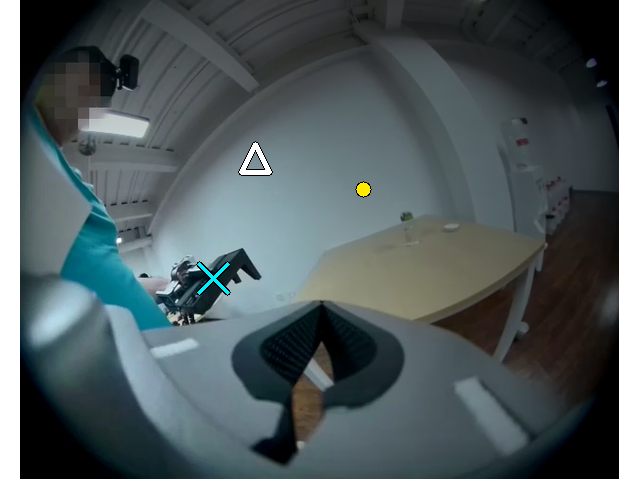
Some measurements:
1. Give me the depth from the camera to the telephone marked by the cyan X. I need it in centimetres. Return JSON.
{"result_cm": 28.4}
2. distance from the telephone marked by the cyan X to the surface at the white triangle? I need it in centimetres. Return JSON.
{"result_cm": 137.0}
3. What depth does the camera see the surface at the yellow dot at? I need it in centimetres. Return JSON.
{"result_cm": 111.1}
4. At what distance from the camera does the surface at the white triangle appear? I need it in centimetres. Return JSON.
{"result_cm": 125.1}
